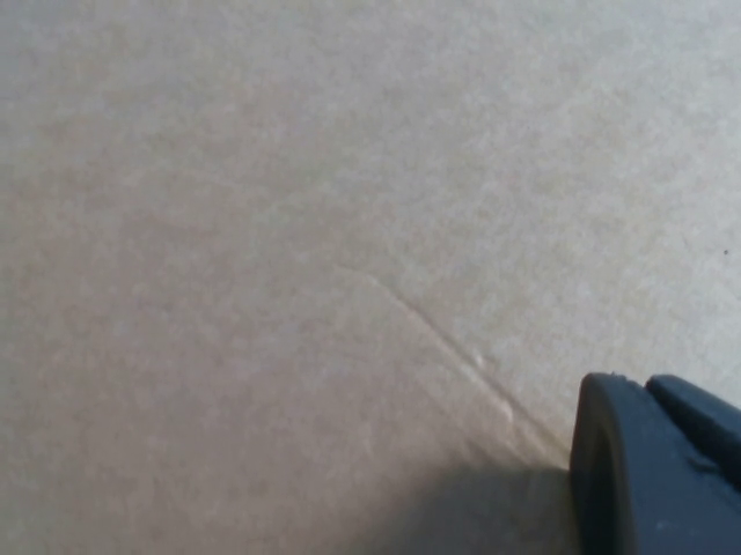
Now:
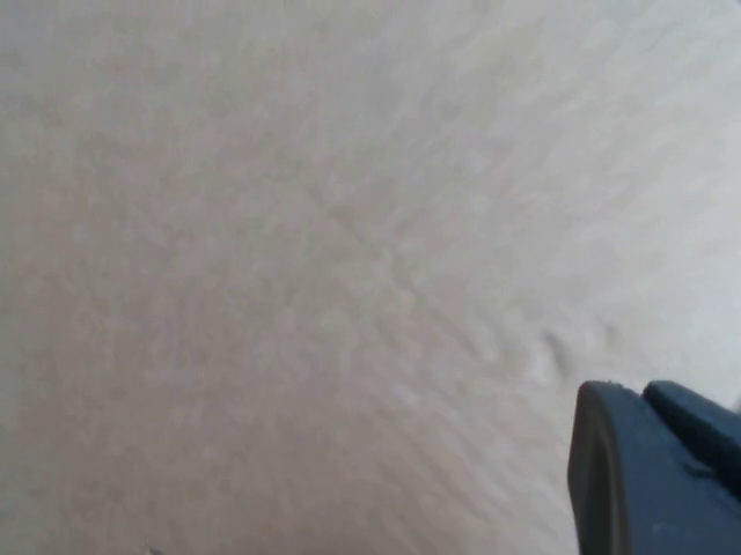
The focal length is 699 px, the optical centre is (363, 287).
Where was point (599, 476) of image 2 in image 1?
on the gripper
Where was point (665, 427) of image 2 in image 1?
on the gripper
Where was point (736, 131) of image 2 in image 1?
out of view
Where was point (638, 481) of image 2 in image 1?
on the gripper
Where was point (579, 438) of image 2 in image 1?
on the gripper
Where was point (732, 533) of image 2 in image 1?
on the gripper
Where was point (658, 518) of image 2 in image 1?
on the gripper
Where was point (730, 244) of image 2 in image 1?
out of view
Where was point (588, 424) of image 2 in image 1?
on the gripper
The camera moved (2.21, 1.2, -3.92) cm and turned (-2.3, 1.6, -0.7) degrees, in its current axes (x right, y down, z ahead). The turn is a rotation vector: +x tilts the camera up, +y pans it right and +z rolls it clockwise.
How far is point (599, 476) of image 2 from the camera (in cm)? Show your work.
Same point in image 1: it moves with the camera, so can't triangulate
Estimated depth ≈ 10.1 cm
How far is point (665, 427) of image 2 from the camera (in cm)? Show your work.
Same point in image 1: it moves with the camera, so can't triangulate
Estimated depth ≈ 9.9 cm
